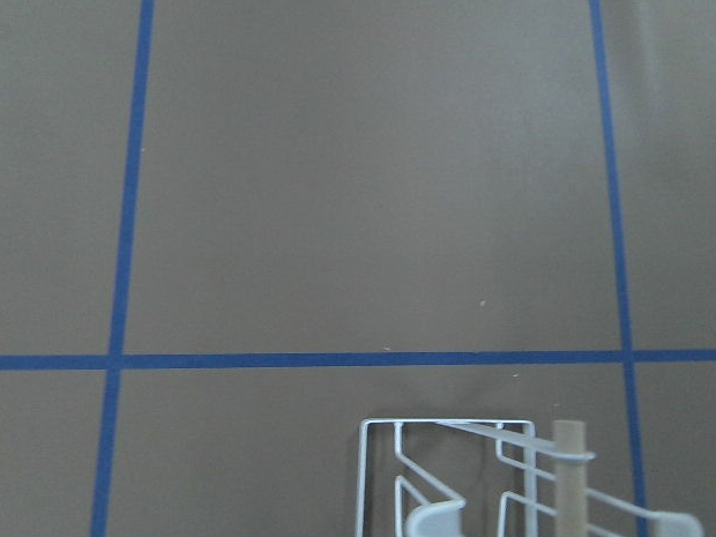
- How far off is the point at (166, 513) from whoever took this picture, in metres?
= 0.373
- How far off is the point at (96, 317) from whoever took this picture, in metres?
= 0.389
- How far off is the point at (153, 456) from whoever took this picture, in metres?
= 0.379
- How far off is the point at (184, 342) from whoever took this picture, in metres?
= 0.395
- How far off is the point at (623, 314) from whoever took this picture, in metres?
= 0.455
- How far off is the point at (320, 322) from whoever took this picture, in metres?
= 0.414
